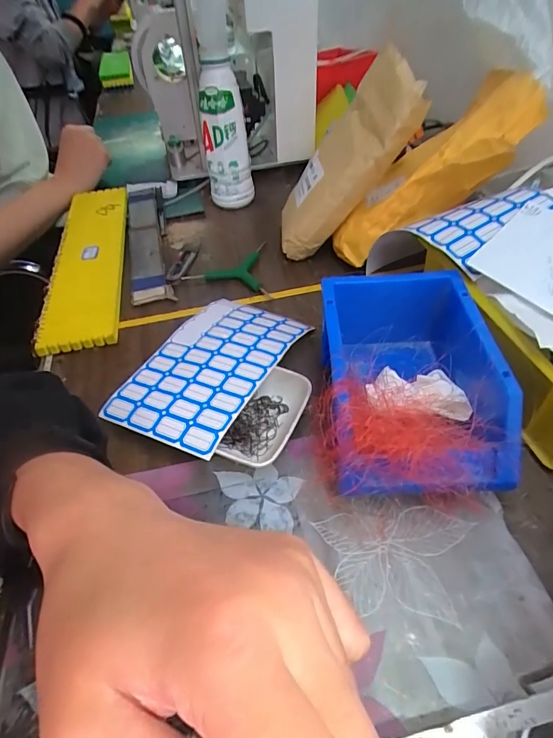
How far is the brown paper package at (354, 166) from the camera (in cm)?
47.5
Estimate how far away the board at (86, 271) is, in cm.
54.3
